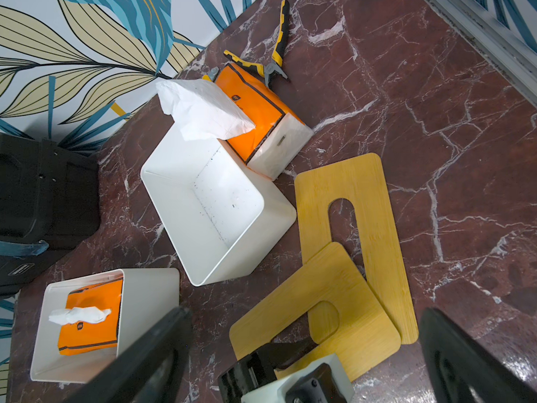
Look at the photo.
Q1. Report the distance the box at x=226, y=214 lies ahead of the fingertips along the gripper's heading.
A) 11.0 inches B) 5.1 inches
A1. A

Q2. Sideways adjustment for the box at x=226, y=214?
A) right by 5.1 inches B) left by 5.1 inches
A2. B

